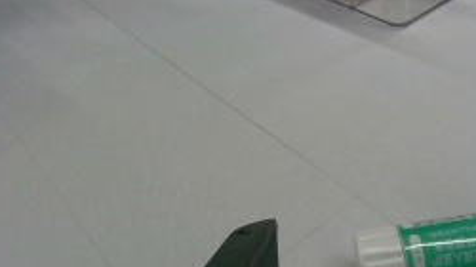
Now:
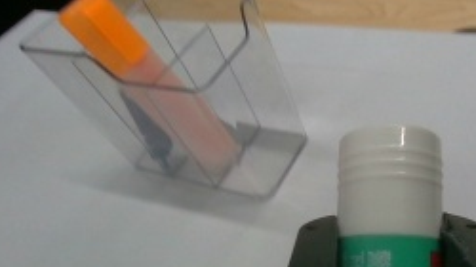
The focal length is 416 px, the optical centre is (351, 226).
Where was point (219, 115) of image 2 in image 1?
out of view
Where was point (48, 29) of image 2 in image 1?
out of view
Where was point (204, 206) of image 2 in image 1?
[335, 20]
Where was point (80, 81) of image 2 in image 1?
out of view
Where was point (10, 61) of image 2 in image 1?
out of view
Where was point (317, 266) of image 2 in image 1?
on the gripper
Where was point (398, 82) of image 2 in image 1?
out of view
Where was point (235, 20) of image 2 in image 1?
out of view
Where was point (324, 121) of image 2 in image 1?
out of view
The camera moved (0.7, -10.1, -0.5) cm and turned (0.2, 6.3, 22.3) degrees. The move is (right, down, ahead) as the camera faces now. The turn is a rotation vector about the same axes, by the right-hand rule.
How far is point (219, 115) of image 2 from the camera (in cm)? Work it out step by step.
Same point in image 1: out of view, so can't triangulate
Depth ≈ 20.4 cm
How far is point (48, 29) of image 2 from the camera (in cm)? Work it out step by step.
Same point in image 1: out of view, so can't triangulate
Depth ≈ 23.7 cm
